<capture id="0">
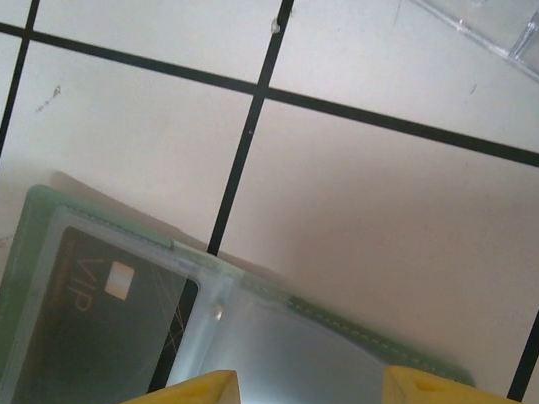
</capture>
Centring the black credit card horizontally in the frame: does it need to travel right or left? right
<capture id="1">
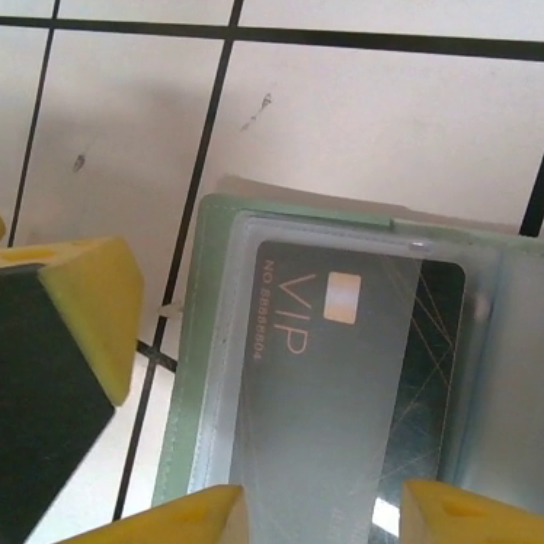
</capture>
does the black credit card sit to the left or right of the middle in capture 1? right
